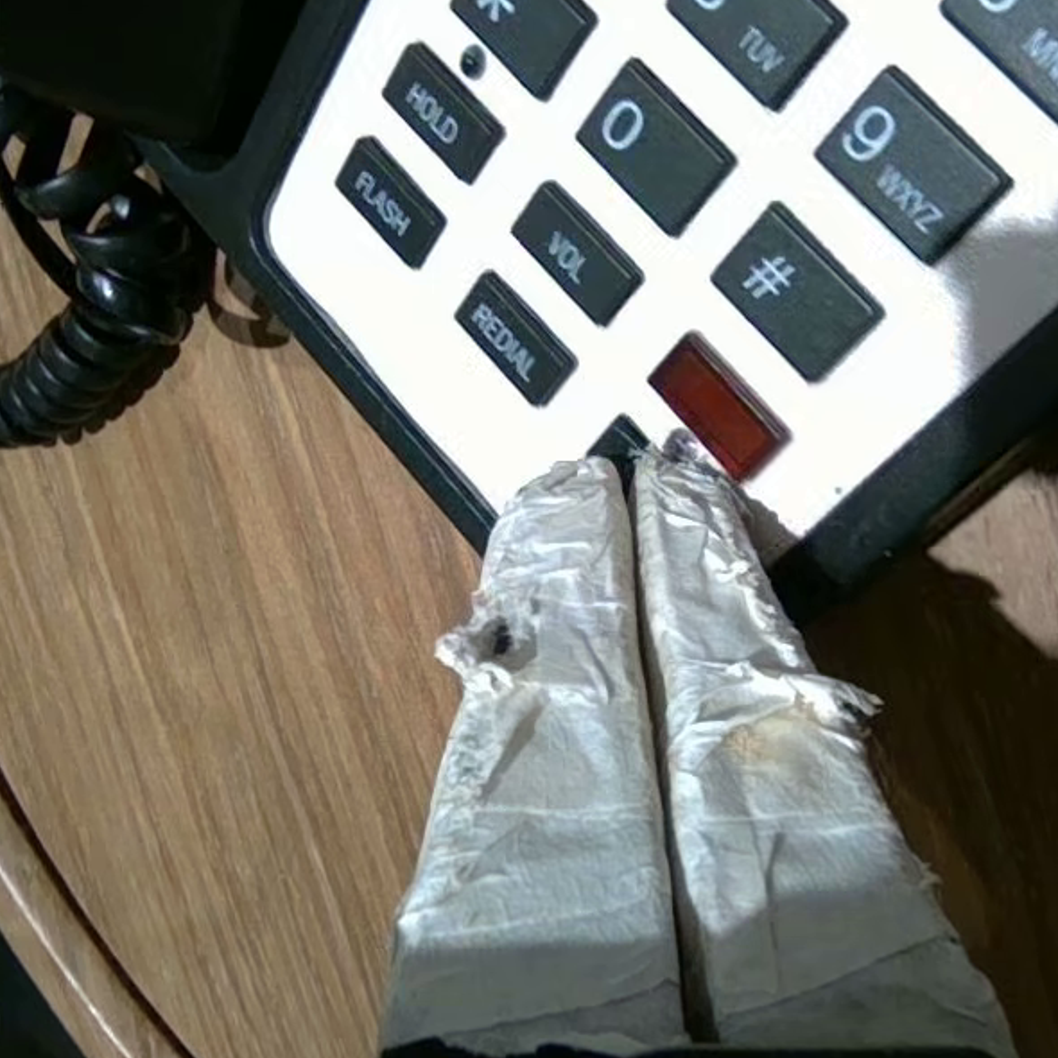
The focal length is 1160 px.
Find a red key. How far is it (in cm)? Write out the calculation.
Location: (718, 402)
Edges: (668, 355), (769, 462)
Size in the image = sqrt((769 - 668)^2 + (462 - 355)^2) = 147 px
True size ≈ 1.5 cm
Distance = focal length * true size / size in the image = 1160 * 1.5 / 147 = 11.8 cm
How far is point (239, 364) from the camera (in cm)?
19.5
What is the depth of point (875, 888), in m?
0.082
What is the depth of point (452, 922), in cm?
7.6
